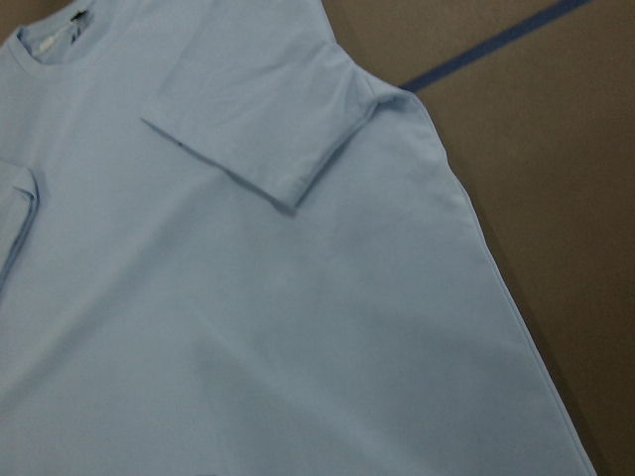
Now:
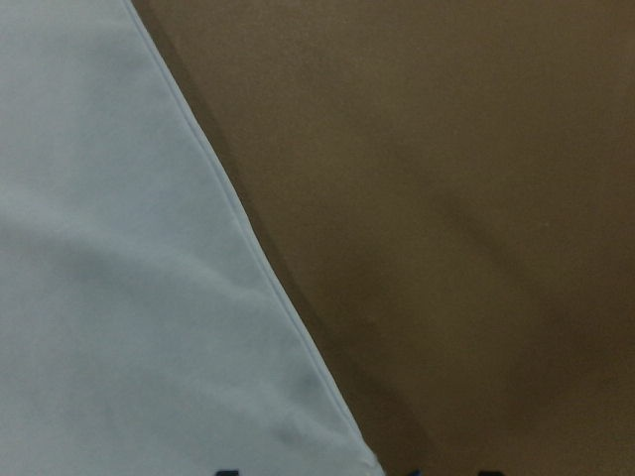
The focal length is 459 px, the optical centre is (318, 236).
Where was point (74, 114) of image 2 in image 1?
[463, 413]
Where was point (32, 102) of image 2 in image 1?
[427, 393]
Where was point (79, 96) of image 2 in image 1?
[468, 398]
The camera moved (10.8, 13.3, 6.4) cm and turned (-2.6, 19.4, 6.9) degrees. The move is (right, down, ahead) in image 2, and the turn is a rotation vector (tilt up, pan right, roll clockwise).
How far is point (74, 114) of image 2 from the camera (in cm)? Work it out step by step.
Match in image 1: (463, 413)
Lens distortion: small
Without the rotation = (463, 413) rotated by (2.6, -19.4, -6.9) degrees = (320, 373)
Shift in y = 373 − 114 = 259 px
Pixels from centre = 373 − 236 = 137 px
Depth = (focal length × move down − pixels from centre × move ahead) ÷ shift = (459 × 13.3 − 137 × 6.4) ÷ 259 = (6104.7 − 876.8) ÷ 259 = 5227.9 ÷ 259 = 20.2 cm
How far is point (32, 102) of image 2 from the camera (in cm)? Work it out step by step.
Match in image 1: (427, 393)
Lens distortion: small
Without the rotation = (427, 393) rotated by (2.6, -19.4, -6.9) degrees = (285, 362)
Shift in y = 362 − 102 = 260 px
Pixels from centre = 362 − 236 = 126 px
Depth = (focal length × move down − pixels from centre × move ahead) ÷ shift = (459 × 13.3 − 126 × 6.4) ÷ 260 = (6104.7 − 806.4) ÷ 260 = 5298.3 ÷ 260 = 20.4 cm
